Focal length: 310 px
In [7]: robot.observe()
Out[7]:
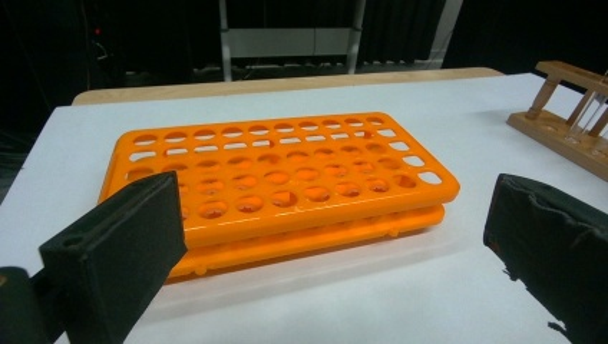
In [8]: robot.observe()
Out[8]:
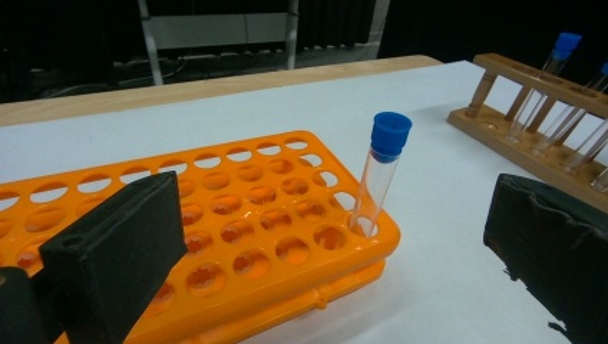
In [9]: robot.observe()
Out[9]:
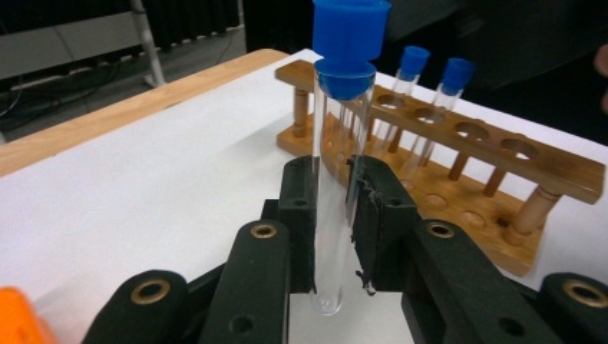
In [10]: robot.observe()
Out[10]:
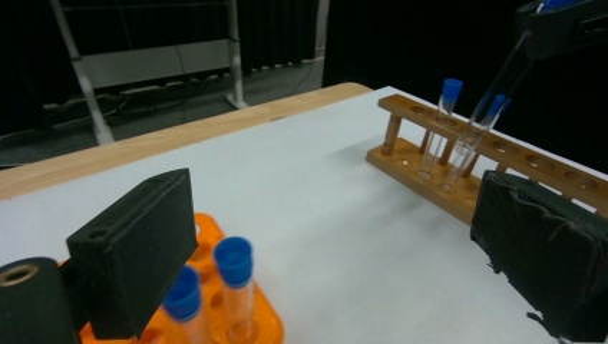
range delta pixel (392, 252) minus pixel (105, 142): -119.7 cm
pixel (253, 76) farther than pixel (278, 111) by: 178.5 cm
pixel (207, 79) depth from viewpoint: 221.1 cm
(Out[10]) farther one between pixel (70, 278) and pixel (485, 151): Pixel (485, 151)
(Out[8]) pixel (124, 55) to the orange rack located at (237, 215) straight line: 214.4 cm
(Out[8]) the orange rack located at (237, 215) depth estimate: 17.8 cm
